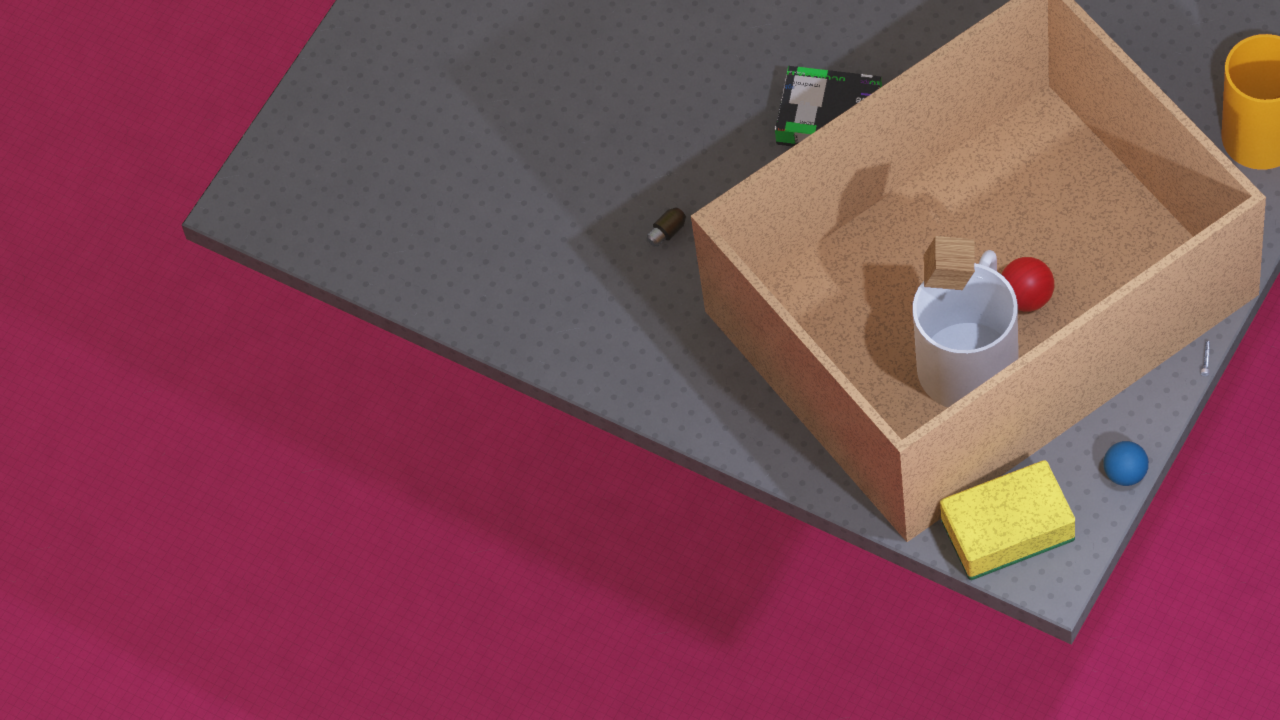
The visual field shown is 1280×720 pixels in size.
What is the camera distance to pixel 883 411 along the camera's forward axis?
3931 mm

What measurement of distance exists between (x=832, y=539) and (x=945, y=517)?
3.460 feet

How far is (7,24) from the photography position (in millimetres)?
5332

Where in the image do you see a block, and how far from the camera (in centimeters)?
[949,263], 382.5 centimeters

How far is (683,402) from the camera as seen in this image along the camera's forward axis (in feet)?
12.982

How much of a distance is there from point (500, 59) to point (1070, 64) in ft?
1.789

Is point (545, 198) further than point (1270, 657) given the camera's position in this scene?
No

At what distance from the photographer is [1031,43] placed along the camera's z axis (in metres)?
3.999

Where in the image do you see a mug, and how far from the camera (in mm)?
[965, 333], 3958 mm

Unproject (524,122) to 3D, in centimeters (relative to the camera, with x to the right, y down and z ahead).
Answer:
(-10.8, -22.2, 411.7)

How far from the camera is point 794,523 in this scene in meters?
4.909

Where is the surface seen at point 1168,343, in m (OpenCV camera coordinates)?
(0.470, -0.015, 3.911)

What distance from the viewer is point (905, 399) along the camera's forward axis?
3935 millimetres

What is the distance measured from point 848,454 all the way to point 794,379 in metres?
0.082

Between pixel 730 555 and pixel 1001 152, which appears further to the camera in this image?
pixel 730 555

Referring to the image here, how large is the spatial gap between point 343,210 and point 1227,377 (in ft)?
4.214

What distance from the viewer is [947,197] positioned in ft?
13.232

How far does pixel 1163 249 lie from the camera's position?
3.987 m

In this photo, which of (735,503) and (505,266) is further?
(735,503)
